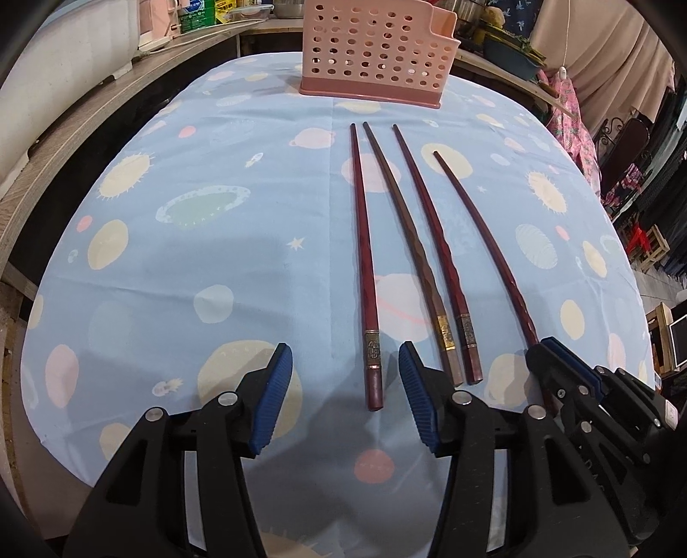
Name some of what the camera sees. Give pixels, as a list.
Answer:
- wooden shelf [86, 115]
- pink perforated utensil basket [375, 51]

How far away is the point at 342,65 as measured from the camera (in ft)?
0.761

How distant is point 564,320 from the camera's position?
0.492ft

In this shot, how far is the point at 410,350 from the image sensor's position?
110 millimetres

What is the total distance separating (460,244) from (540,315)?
0.081m

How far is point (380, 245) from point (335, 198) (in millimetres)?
48

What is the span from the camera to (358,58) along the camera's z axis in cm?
22.3

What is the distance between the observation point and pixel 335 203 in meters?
0.176

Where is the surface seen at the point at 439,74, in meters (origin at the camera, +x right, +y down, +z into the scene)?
(0.118, -0.255, 0.241)

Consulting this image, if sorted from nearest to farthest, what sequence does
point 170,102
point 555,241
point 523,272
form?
point 523,272, point 555,241, point 170,102

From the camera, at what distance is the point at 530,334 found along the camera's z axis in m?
0.140

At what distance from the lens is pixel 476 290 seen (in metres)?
0.154

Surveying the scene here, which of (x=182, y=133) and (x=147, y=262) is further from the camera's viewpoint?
(x=182, y=133)

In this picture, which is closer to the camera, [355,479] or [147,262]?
[355,479]

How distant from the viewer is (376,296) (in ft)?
0.478

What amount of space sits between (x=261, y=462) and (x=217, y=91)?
40.4 centimetres

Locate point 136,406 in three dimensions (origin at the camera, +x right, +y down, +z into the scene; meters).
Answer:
(-0.115, 0.071, 0.099)

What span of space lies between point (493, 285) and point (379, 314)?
0.084 meters
